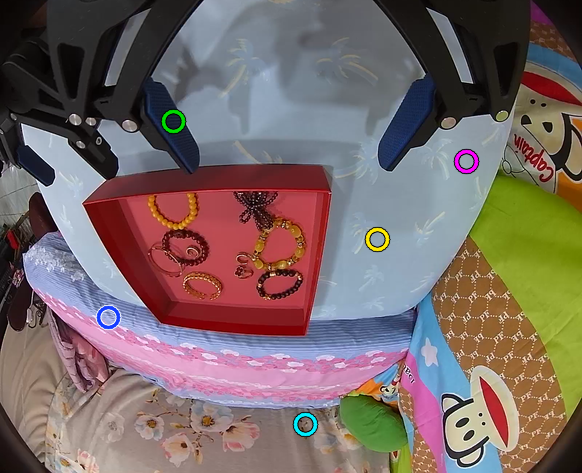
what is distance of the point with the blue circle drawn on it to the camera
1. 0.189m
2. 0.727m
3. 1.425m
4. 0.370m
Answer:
4
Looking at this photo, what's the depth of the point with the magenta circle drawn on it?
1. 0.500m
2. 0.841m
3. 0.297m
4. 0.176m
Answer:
4
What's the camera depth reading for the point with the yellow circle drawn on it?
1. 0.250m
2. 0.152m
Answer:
1
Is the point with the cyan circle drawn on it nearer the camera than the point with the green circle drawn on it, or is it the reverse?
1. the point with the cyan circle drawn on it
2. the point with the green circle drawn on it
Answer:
2
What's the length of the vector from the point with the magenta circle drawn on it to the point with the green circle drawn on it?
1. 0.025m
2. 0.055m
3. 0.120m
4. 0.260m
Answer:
4
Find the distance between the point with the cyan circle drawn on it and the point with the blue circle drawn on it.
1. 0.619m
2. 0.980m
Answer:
2
